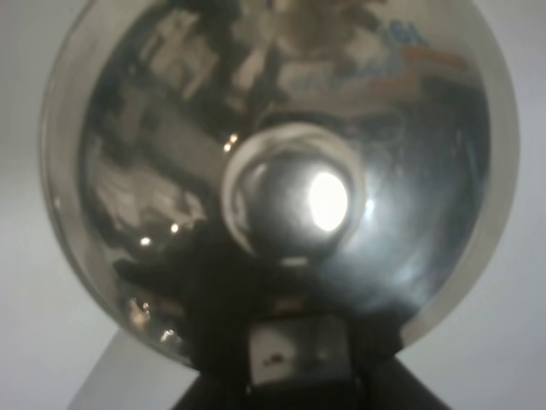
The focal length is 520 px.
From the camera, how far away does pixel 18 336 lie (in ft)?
0.98

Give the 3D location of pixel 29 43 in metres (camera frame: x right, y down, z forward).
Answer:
(-0.083, -0.055, 0.177)

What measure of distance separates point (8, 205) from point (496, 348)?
0.30 meters

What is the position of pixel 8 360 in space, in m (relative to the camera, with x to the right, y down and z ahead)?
(-0.156, 0.090, 0.309)

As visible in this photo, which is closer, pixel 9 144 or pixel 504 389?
pixel 9 144

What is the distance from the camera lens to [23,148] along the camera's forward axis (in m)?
0.21

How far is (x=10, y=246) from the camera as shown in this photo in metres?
0.24

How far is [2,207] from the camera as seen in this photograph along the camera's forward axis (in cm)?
22.1

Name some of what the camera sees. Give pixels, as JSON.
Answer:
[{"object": "squat stainless steel teapot", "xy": [281, 178]}]

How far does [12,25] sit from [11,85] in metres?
0.02

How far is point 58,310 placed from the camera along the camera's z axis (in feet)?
1.01

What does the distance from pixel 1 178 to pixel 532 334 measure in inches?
12.89

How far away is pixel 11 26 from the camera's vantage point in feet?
0.55

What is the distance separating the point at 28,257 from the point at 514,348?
303mm

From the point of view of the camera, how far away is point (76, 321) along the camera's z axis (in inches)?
13.02

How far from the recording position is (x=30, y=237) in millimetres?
247
